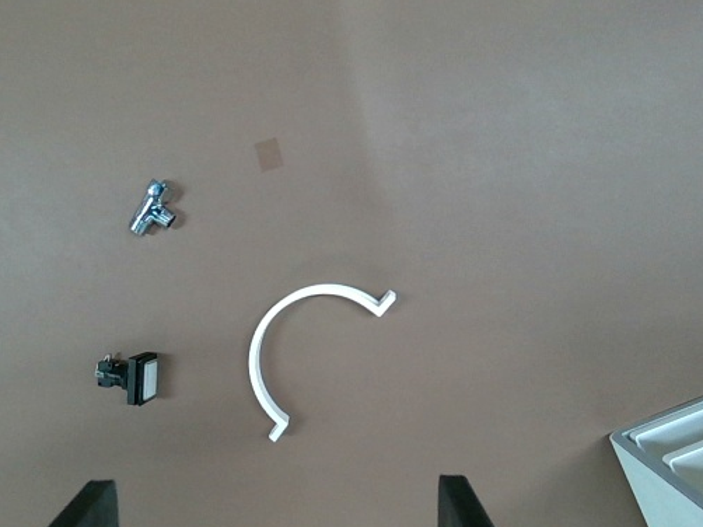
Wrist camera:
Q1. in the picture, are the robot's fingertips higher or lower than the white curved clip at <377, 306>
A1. lower

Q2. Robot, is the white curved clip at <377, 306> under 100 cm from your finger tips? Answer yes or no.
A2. yes

